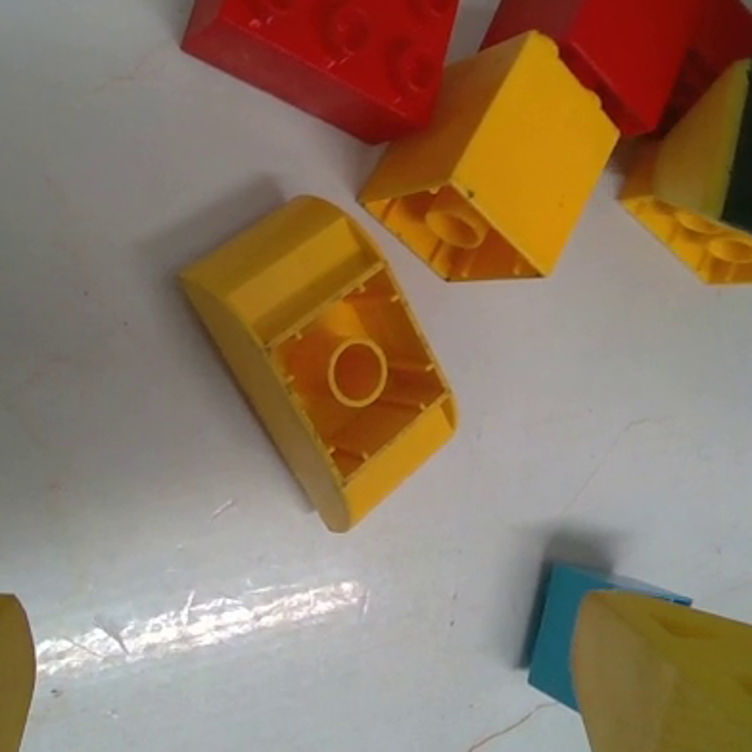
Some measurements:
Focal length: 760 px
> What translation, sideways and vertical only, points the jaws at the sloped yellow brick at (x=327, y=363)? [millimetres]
5 mm to the right, 9 mm up
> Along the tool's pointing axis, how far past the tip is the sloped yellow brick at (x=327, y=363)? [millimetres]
approx. 56 mm
